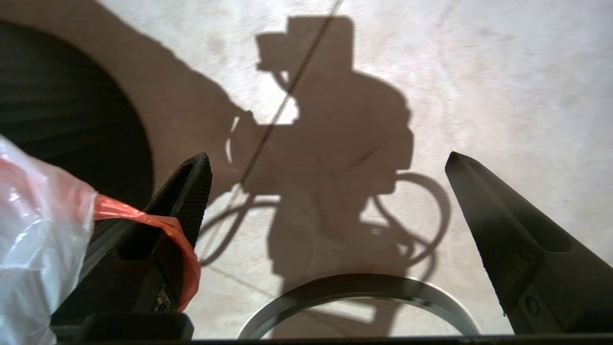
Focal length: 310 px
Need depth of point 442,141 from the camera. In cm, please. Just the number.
23.3
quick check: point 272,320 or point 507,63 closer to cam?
point 507,63
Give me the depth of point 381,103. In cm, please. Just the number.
22.6
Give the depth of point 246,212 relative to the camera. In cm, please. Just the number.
25.4
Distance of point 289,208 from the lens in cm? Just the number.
25.2
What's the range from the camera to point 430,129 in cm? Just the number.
23.0
